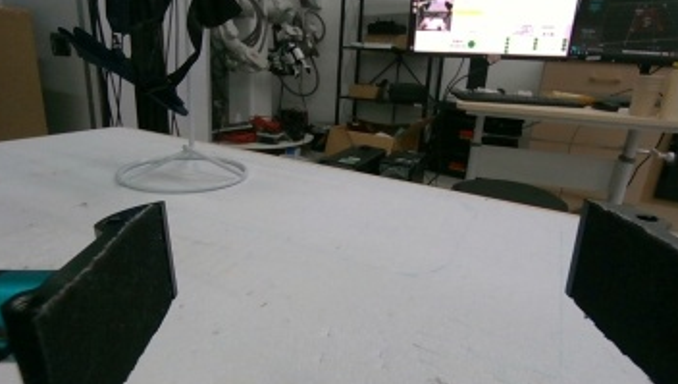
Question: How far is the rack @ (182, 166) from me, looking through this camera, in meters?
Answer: roughly 0.486 m

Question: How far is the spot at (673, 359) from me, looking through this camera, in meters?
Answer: roughly 0.067 m

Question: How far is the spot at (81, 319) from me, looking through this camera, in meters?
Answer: roughly 0.061 m

